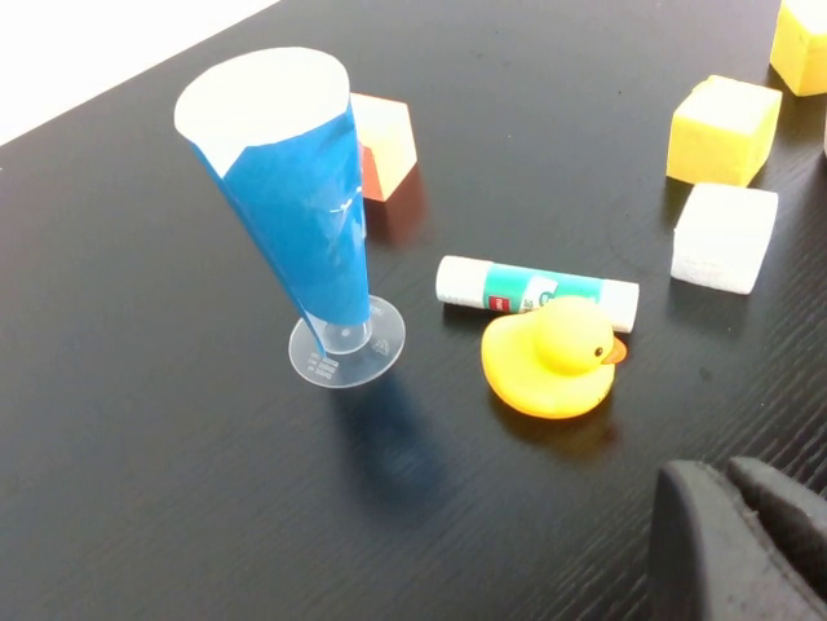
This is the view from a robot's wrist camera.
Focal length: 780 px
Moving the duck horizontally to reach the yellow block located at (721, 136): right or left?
Right

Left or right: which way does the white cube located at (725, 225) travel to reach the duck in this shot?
Left

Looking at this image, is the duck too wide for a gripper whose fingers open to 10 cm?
Nope

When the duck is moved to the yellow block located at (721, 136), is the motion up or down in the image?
Up

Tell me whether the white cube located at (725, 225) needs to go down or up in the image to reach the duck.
Down

